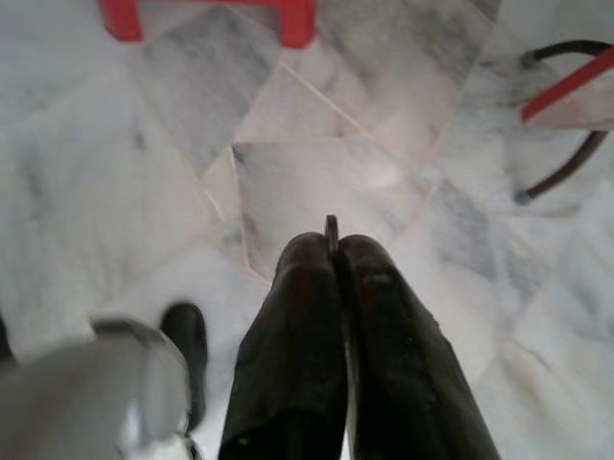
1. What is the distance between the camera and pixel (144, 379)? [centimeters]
25.1
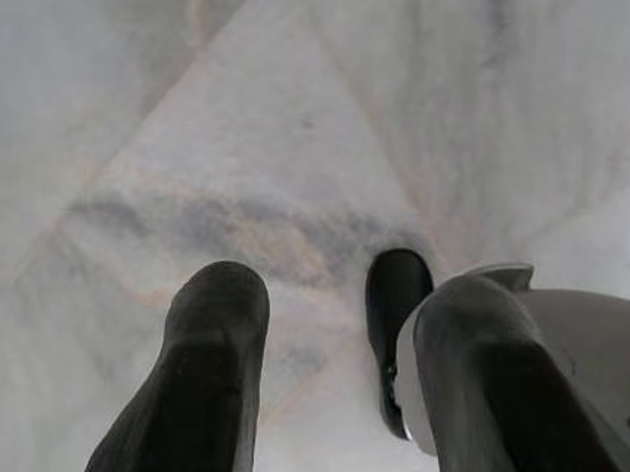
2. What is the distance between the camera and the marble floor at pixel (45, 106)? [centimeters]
64.7
